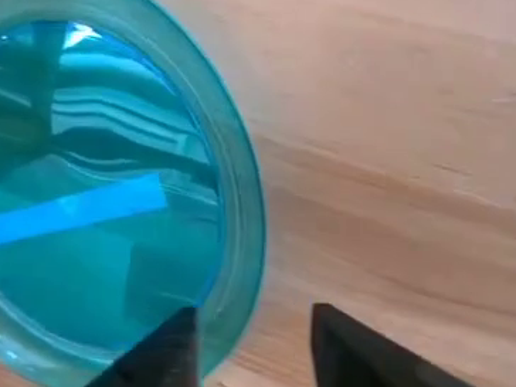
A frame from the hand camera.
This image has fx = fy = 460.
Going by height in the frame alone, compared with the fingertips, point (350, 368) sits lower.
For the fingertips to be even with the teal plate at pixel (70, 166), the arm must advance 7 centimeters.
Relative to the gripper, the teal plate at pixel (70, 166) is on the left.
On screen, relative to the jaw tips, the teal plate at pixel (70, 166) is higher.
